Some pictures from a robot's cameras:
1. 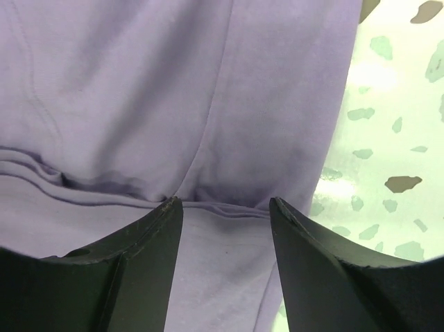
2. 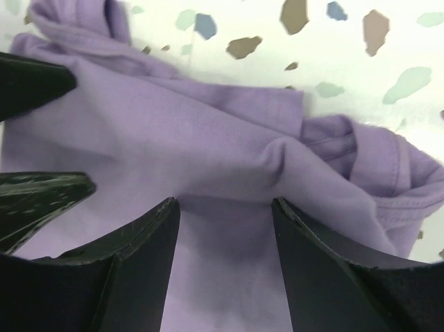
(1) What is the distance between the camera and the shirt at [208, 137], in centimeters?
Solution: 13.9 cm
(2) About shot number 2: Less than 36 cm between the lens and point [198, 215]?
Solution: Yes
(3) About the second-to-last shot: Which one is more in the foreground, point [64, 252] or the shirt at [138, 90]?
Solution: The shirt at [138, 90]
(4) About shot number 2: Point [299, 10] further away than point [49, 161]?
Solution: No
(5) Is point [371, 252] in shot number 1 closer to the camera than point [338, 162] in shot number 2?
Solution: Yes
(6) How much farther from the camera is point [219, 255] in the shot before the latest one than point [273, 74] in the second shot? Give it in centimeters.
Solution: 2.3 cm
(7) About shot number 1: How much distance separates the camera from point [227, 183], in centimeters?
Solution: 16.3 cm
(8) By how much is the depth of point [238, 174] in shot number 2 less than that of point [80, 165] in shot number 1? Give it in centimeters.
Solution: 2.5 cm
